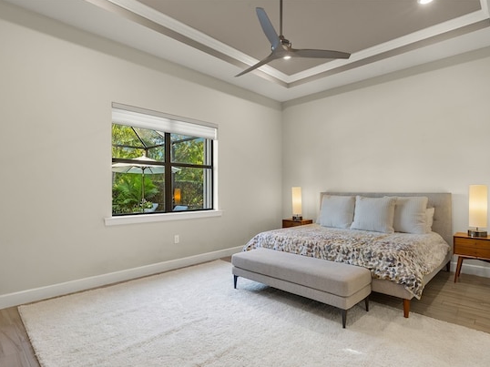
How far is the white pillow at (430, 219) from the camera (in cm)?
387.3
